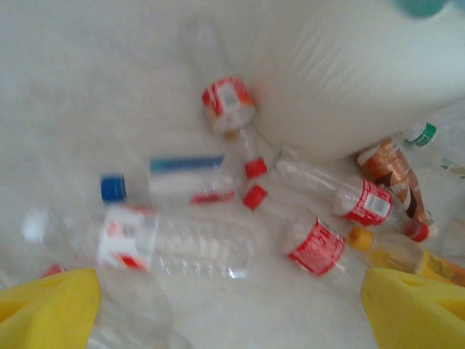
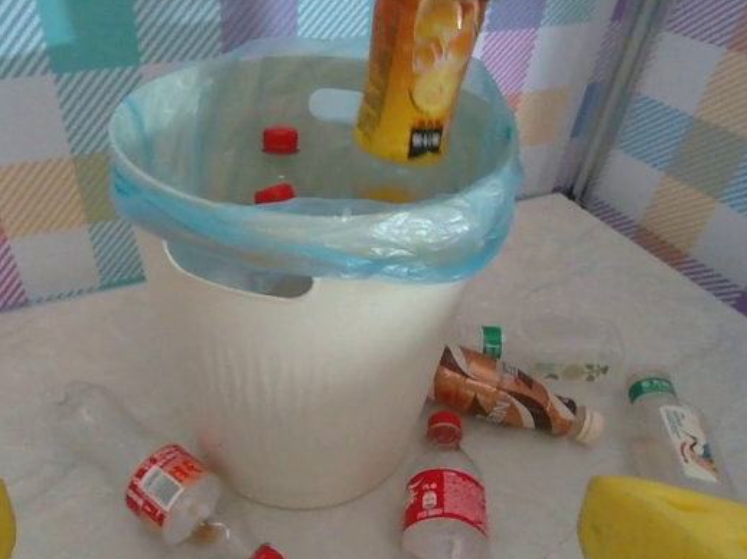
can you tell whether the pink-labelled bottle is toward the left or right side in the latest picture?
Left

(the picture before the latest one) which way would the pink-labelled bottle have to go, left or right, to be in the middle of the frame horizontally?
Left

